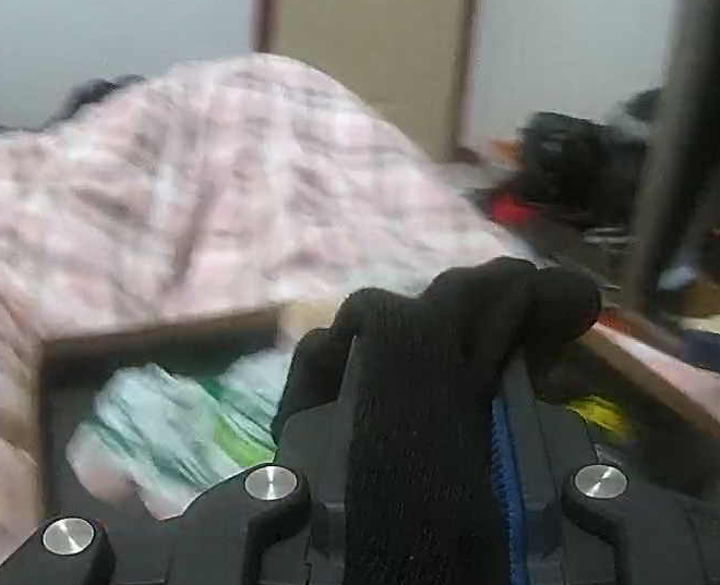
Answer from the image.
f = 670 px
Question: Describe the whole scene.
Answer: A gripper holds a black knitted item over an open box with brown edges, which has a white and green striped cloth inside. Behind it is a large mound covered by a pale pink plaid blanket. The background is blurry, with pale walls, a beige panel and a clutter of dark objects on the right.

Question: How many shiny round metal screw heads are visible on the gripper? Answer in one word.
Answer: Three

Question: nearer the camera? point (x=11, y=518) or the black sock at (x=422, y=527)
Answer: The black sock at (x=422, y=527) is in front.

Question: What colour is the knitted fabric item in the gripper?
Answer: The knitted fabric item is black.

